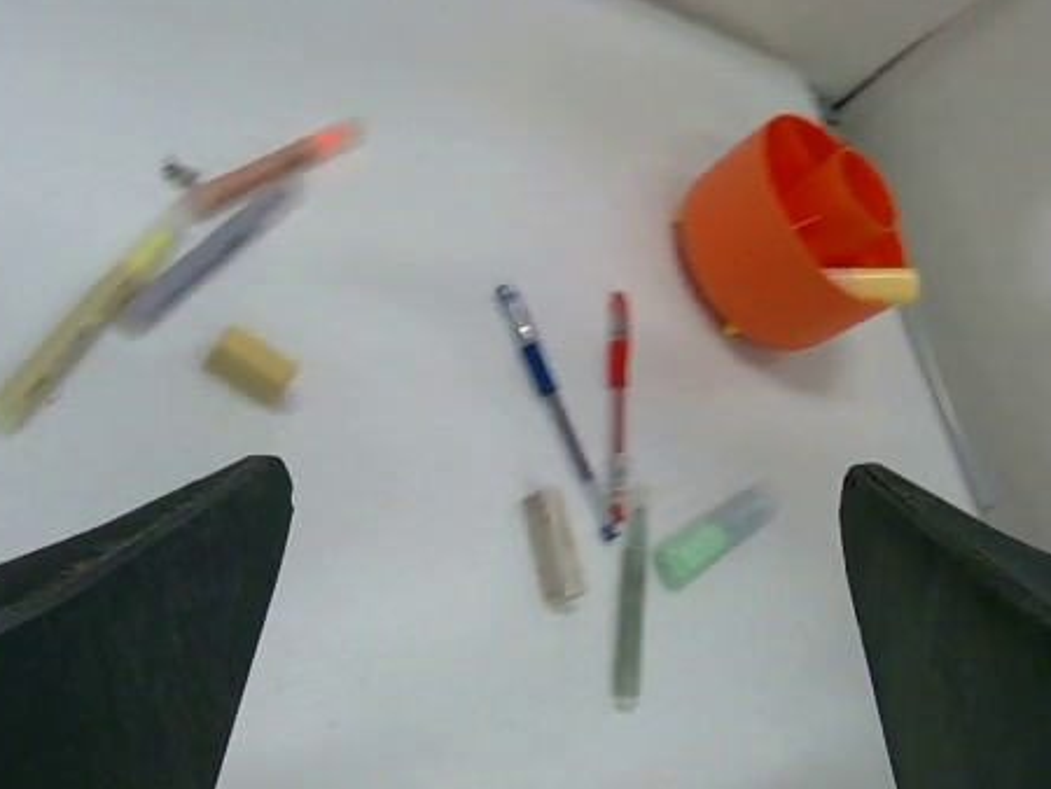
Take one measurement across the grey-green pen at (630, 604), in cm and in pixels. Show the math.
True size ≈ 11.4 cm
Endpoints: (625, 710), (637, 496)
Size in the image = √((637 - 625)² + (710 - 496)²) = 214 px
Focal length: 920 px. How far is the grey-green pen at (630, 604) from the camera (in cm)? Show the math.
Distance from the camera = focal length · true size / size in the image = 920 · 11.4 / 214 = 49.0 cm
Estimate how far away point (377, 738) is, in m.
0.36
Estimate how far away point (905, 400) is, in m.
0.75
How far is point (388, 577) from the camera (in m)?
0.39
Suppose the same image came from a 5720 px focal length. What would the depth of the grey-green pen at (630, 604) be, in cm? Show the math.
Distance from the camera = focal length · true size / size in the image = 5720 · 11.4 / 214 = 304.7 cm
